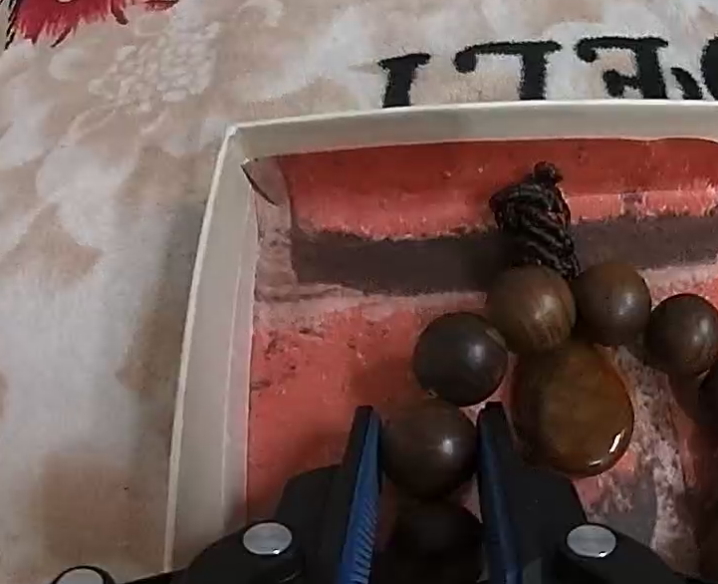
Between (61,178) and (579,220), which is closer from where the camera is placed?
(579,220)

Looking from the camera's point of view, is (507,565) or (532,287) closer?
(507,565)

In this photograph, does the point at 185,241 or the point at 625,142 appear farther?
the point at 185,241

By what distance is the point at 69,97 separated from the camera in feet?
0.728

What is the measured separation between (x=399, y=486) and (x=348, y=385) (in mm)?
39

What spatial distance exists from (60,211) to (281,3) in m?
0.123

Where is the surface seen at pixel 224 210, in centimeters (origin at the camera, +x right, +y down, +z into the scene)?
(-3.1, -1.9, 14.1)

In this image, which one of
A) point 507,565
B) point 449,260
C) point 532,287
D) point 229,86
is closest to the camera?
point 507,565

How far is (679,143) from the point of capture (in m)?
0.145

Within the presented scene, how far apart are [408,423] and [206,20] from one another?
20.2 centimetres

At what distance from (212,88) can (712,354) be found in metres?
0.182

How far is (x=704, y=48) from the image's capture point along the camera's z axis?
0.628 ft

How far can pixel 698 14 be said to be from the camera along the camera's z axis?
0.201 meters

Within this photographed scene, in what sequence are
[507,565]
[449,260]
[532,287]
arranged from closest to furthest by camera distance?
[507,565], [532,287], [449,260]

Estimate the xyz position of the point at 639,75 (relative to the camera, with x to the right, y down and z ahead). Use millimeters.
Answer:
(96, -75, 189)

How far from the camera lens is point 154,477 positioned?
140mm

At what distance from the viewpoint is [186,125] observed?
0.201 m

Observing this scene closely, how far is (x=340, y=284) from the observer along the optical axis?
0.158m

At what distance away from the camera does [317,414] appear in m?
0.142

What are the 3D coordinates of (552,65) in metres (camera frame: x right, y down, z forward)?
(0.065, -0.078, 0.195)

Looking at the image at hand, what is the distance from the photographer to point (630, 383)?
134mm

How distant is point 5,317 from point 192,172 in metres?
0.075

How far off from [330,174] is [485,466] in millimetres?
90
